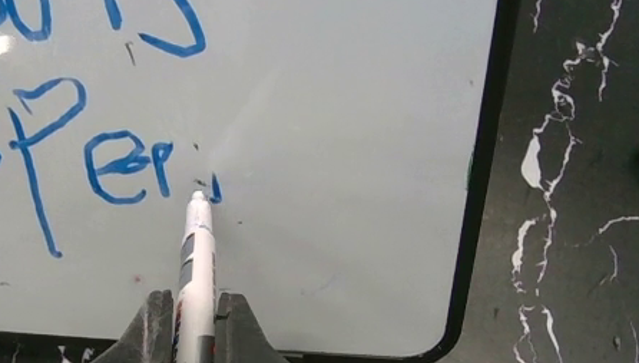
The direct distance between the mid-table whiteboard at (340, 57) and the blue marker at (197, 260) works out to 7.4 cm.
Between the blue marker at (197, 260) and point (443, 218), the one that comes first in depth is the blue marker at (197, 260).
The straight-line distance between point (29, 335) and point (162, 164) is 11.0 cm.
The photo places point (555, 152) at a depth of 31.0 cm.
The distance between the lens and point (310, 313) is 23.6 cm.
Of the mid-table whiteboard at (340, 57) and point (548, 42), the lower depth value goes to the mid-table whiteboard at (340, 57).
Looking through the camera, point (529, 305) is about 27.8 cm away.
